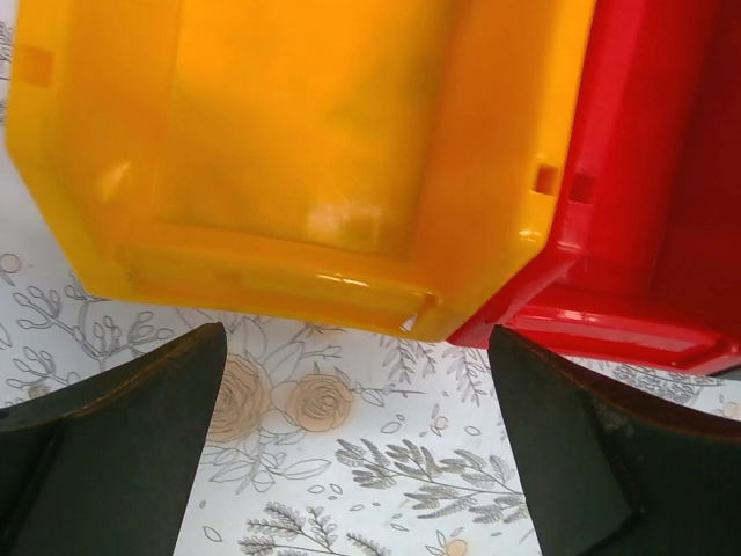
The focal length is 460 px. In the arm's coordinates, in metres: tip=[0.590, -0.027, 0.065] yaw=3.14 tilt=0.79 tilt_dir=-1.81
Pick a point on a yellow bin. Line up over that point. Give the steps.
Yellow bin: at (345, 162)
Where the gripper would land: (351, 331)
Offset right in the picture ≈ 0.004 m
Offset up in the picture ≈ 0.062 m
Picture right, in the arm's axes = (cos(yaw), sin(yaw)) = (cos(3.14), sin(3.14)) = (-1.000, 0.002)
Picture up, in the arm's axes = (-sin(yaw), cos(yaw)) = (-0.002, -1.000)
Move = offset right × picture right + offset up × picture up = 0.004 × (-1.000, 0.002) + 0.062 × (-0.002, -1.000) = (-0.004, -0.062) m
New position = tip + move = (0.590, -0.027) + (-0.004, -0.062) = (0.586, -0.089) m
Distance to move = √((-0.004)² + (-0.062)²) = 0.062 m
Lined up before the move (within 0.02 m)? 0.062 ≥ 0.02, so no
